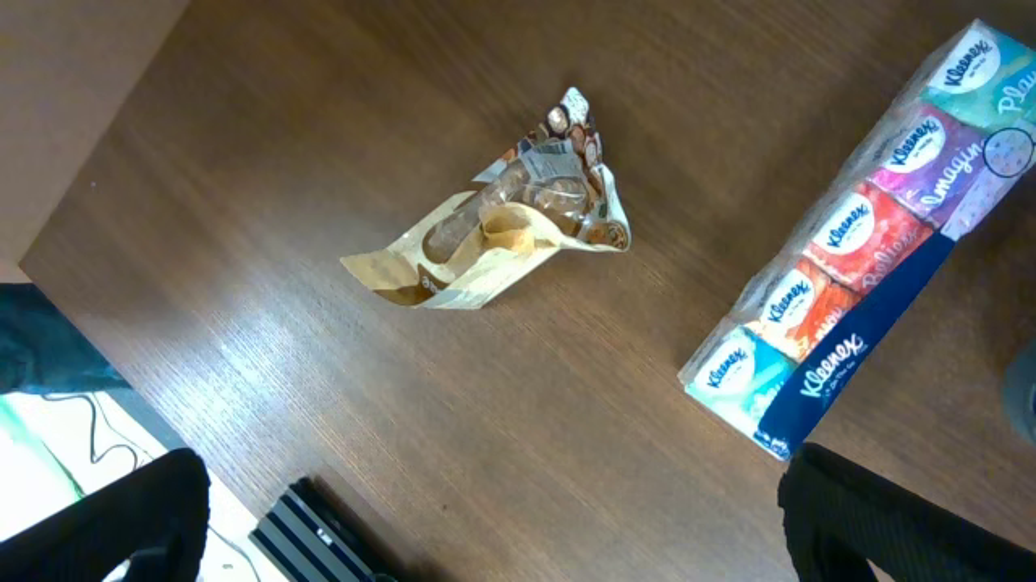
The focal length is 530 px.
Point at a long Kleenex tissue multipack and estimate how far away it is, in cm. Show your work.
Location: (941, 160)
Edges: (825, 194), (929, 276)
Span in the image = sqrt((929 - 825)^2 + (276 - 194)^2) = 132 px
Actual span ≈ 7.3 cm
Distance = focal length * actual span / span in the image = 530 * 7.3 / 132 = 29.3 cm
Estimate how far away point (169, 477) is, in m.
0.084
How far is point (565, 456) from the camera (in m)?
0.396
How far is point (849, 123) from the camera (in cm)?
35.7
